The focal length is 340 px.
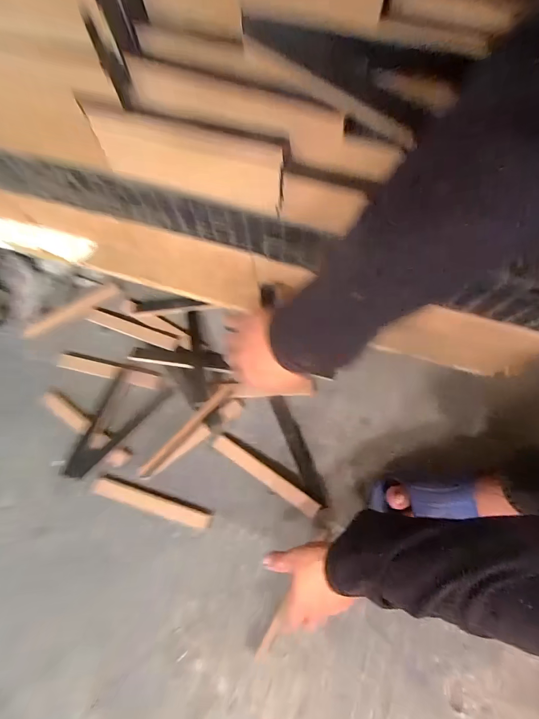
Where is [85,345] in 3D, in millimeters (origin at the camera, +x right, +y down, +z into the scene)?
(-309, -24, 574)

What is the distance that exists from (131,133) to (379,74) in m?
0.202

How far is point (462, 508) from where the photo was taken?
0.419 metres

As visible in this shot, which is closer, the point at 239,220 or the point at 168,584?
the point at 239,220

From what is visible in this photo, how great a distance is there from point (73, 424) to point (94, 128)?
400mm

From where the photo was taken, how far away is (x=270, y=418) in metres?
0.535

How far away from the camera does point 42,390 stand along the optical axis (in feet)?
1.808

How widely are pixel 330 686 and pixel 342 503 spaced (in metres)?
0.209

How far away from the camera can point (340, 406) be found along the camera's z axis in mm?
546

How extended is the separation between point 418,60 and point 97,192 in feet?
1.089

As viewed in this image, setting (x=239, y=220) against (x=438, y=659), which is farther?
(x=438, y=659)

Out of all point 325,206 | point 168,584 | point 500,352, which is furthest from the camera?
point 168,584

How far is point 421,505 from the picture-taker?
43.1cm

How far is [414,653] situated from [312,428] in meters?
0.313

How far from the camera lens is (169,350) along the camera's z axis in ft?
1.837

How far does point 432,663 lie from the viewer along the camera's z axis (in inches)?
17.30

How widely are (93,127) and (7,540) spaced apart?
55.9cm

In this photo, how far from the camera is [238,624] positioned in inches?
17.98

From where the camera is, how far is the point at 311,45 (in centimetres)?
23.1

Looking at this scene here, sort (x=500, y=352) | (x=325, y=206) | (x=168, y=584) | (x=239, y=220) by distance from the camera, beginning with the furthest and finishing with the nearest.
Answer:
1. (x=168, y=584)
2. (x=500, y=352)
3. (x=239, y=220)
4. (x=325, y=206)

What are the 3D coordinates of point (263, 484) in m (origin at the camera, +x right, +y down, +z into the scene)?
(-0.009, 0.183, 0.502)

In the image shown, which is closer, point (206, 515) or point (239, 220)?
point (239, 220)

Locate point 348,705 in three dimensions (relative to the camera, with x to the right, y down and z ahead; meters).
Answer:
(0.096, 0.419, 0.414)
